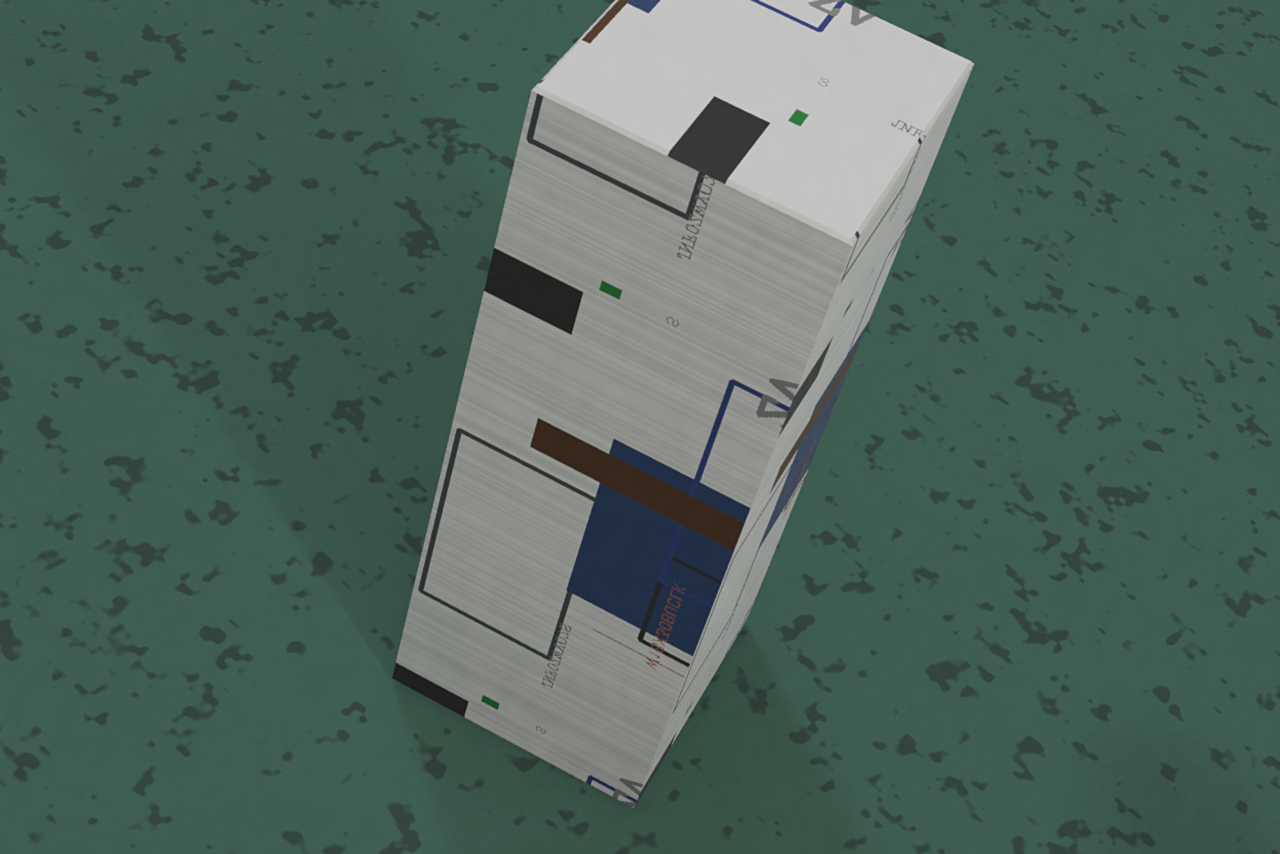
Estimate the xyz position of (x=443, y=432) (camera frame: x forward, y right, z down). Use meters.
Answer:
(0.625, -0.054, 0.002)

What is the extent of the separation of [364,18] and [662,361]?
1.053 ft

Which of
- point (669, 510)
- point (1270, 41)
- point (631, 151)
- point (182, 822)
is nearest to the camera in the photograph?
point (631, 151)

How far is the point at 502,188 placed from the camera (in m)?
0.700

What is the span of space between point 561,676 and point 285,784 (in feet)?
0.229

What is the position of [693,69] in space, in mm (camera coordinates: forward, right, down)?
(446, 10, -70)

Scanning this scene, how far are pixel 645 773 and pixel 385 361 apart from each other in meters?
0.157

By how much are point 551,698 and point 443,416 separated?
0.379ft

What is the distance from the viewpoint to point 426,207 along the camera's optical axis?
0.686 meters

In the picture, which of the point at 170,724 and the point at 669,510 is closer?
the point at 669,510

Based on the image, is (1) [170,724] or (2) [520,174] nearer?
(2) [520,174]

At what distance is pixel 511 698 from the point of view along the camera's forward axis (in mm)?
548

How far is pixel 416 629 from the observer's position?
0.547 metres

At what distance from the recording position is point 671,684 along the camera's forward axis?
0.519 meters

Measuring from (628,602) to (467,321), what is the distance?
0.559ft

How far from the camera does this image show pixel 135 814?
20.57 inches

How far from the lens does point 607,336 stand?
462mm

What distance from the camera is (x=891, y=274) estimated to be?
0.713 meters

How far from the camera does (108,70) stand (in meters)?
0.697

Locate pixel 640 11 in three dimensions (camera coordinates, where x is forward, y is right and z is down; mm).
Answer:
(455, 0, -83)

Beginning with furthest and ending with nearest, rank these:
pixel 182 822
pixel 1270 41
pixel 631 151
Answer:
pixel 1270 41, pixel 182 822, pixel 631 151

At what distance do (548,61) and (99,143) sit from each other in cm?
15.4
